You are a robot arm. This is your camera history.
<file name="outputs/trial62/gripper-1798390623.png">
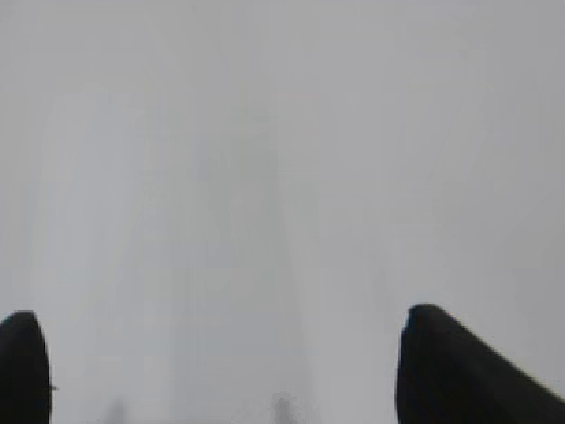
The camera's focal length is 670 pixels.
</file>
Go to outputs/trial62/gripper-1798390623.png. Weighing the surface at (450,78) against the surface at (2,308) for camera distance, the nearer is the surface at (2,308).
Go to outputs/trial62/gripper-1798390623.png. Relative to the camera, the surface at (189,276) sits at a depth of 32.1 centimetres.
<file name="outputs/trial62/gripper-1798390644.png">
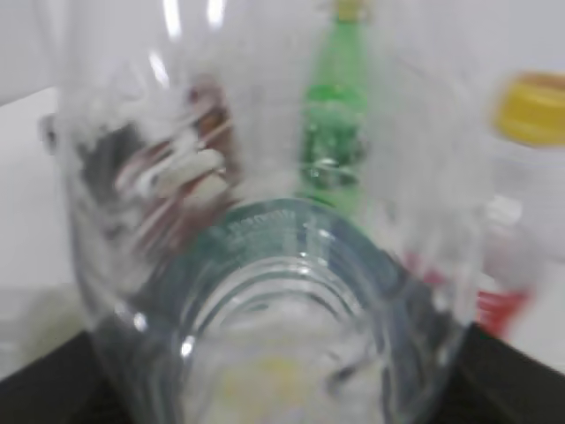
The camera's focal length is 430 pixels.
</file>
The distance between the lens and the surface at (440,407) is 6.5 centimetres.
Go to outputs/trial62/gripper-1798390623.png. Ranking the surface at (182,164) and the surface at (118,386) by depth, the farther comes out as the surface at (182,164).
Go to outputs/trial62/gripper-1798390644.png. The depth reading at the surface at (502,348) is 7.3 centimetres.
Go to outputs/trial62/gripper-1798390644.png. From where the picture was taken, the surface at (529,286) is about 36.4 centimetres away.
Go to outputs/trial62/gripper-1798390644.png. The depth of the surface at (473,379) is 6.5 centimetres.
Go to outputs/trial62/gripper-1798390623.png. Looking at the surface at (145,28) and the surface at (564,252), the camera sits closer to the surface at (564,252).
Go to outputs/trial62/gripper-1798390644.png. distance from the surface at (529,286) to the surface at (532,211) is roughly 6.6 centimetres
